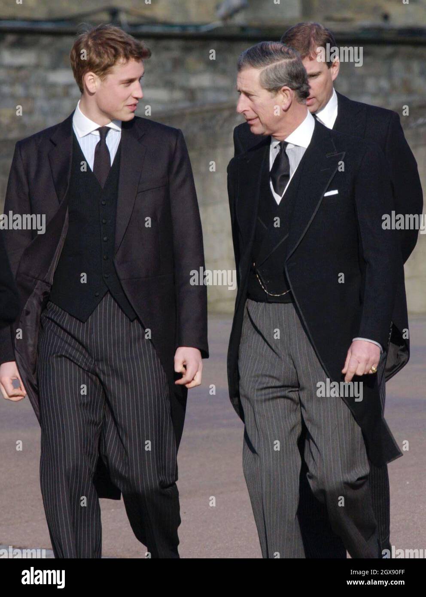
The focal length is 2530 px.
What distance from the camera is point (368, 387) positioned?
9031 millimetres

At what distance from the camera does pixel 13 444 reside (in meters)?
15.9

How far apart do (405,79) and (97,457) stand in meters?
49.1

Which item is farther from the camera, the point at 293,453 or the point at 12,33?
the point at 12,33

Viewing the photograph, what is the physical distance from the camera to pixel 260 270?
9023mm

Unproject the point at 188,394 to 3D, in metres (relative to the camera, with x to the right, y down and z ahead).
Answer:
(-0.20, 0.77, 20.39)

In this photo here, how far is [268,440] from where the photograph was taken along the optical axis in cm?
887

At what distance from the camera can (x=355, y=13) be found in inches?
2571

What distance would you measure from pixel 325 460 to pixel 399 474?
16.1 feet

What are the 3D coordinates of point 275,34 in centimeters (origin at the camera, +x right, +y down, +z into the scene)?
(143, -601, 5753)

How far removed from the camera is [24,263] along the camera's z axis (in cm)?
920

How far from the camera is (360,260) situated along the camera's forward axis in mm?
8984

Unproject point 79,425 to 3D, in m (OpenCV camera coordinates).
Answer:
(-0.47, 0.45, 8.85)

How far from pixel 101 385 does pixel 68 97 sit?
144 ft

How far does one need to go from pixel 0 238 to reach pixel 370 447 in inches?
94.1

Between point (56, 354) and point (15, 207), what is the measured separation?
692 millimetres

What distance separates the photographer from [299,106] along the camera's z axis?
9.05 meters

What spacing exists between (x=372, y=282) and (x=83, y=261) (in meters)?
1.06

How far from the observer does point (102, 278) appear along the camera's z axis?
29.5 ft

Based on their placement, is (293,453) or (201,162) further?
(201,162)

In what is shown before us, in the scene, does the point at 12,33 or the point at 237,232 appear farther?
the point at 12,33
